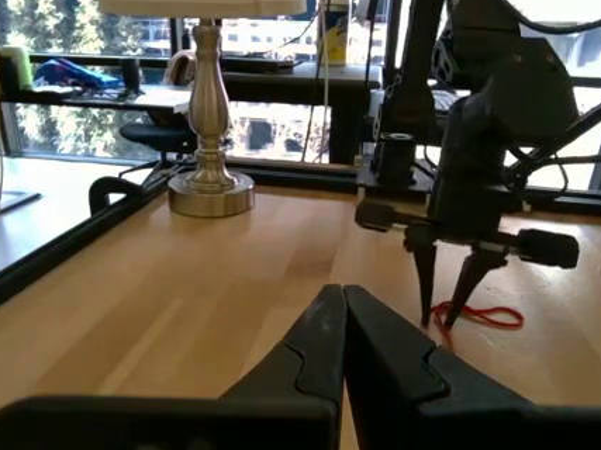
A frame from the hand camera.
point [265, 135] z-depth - 283.3 centimeters
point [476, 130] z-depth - 35.1 centimeters
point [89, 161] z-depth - 365.6 centimeters
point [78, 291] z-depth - 43.3 centimeters
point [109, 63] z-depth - 286.7 centimeters
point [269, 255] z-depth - 52.9 centimeters
